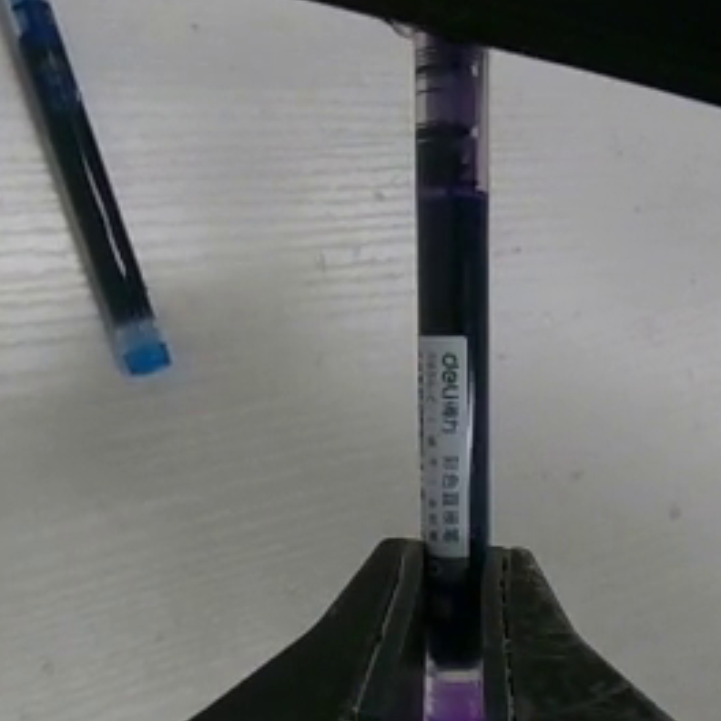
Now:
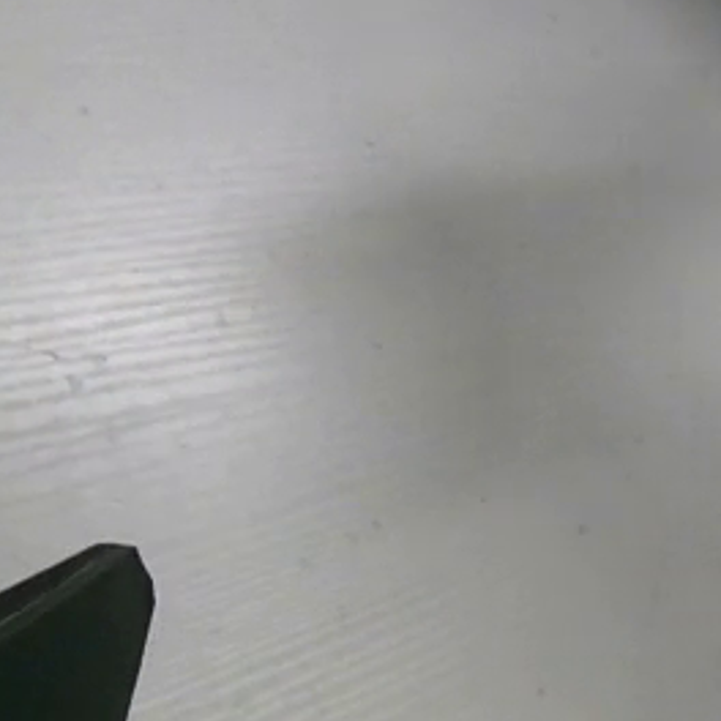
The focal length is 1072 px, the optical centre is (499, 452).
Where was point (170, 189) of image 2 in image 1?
[278, 118]
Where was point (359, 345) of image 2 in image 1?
hidden
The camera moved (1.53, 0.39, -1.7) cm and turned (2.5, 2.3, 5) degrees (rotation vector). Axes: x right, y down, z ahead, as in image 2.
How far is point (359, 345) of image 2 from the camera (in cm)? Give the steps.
Match in image 1: hidden, so can't triangulate
Estimated depth ≈ 30.2 cm
